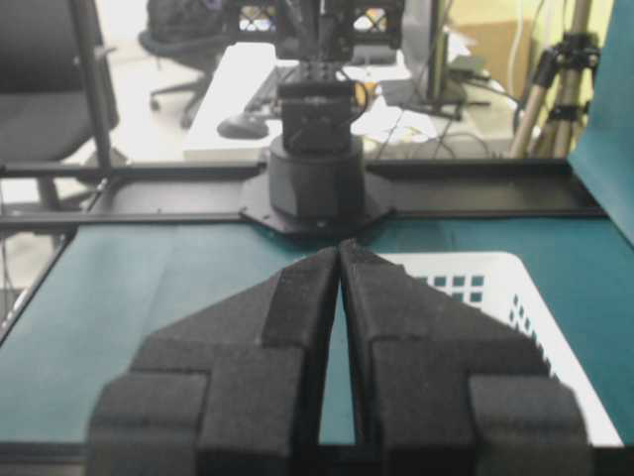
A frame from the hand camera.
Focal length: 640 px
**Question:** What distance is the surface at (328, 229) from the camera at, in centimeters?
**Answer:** Around 73.4cm

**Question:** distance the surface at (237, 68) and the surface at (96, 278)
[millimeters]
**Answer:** Around 972mm

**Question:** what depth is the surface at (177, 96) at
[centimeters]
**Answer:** Around 332.7cm

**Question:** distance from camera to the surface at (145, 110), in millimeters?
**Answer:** Around 3123mm

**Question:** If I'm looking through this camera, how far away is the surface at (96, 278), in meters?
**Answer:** Around 0.683m

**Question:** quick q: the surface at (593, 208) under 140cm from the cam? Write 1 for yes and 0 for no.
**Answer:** 1

